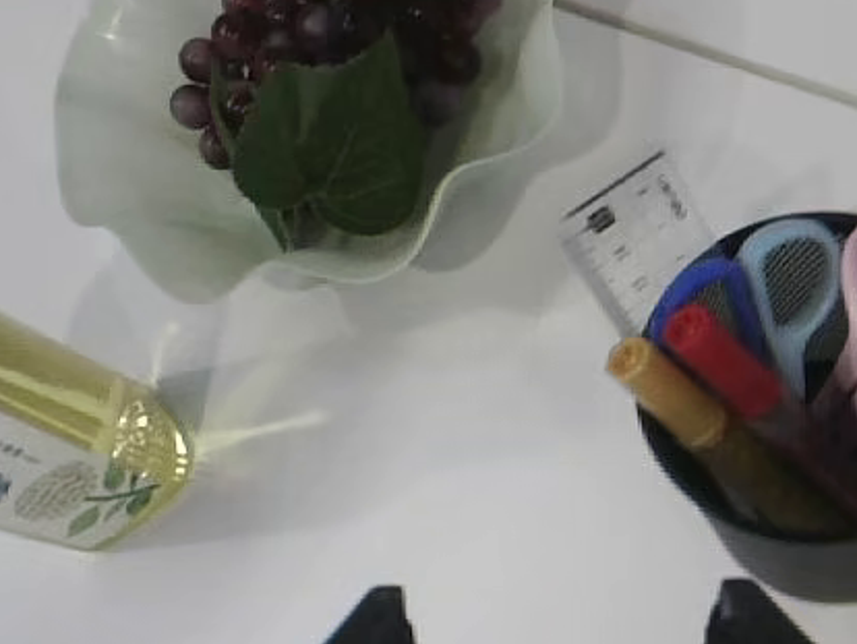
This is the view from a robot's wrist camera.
### Sweeping your eyes across from the left edge, would the red cap at pixel 698,338 be seen after or before the midpoint?
A. before
B. after
B. after

### To drag the bottle at pixel 23,437 toward the middle of the image, which side of it do you hold, right or left?
A. left
B. right
B. right

### If a gripper meant to grasp the leftmost of the bottle at pixel 23,437 or the red cap at pixel 698,338 in the image slipped onto the other one, which did it end up grasping?
A. the bottle
B. the red cap
B. the red cap

### If you spun the picture half a turn, which of the bottle at pixel 23,437 or the red cap at pixel 698,338 would sit higher in the frame?
A. the bottle
B. the red cap
A. the bottle

